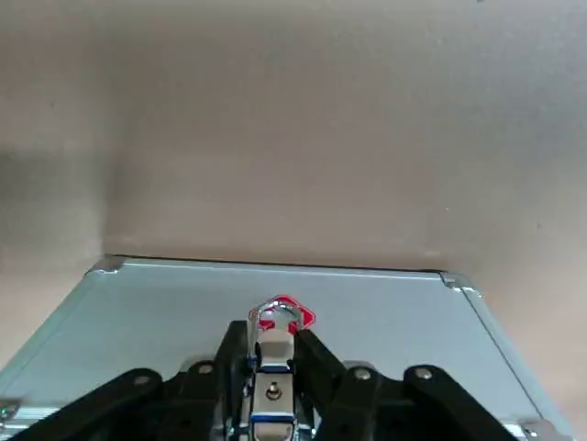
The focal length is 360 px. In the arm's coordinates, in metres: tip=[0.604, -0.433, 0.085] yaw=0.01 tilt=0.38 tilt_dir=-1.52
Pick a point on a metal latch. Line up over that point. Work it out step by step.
Metal latch: at (273, 390)
Where the gripper would land: (276, 341)
Error right in the image ≈ 0.000 m
Error up in the image ≈ -0.003 m
Image right, in the arm's axes = (cos(yaw), sin(yaw)) = (cos(0.01), sin(0.01)) = (1.000, 0.010)
Image up, in the arm's axes = (-sin(yaw), cos(yaw)) = (-0.010, 1.000)
Move = error right × image right + error up × image up = 0.000 × (1.000, 0.010) + (-0.003) × (-0.010, 1.000) = (0.000, -0.003) m
Target = tip + move = (0.604, -0.433) + (0.000, -0.003) = (0.604, -0.436) m
Length of the move = √(0.000² + (-0.003)²) = 0.003 m
Lined up before the move (within 0.02 m)? 0.003 < 0.02, so yes
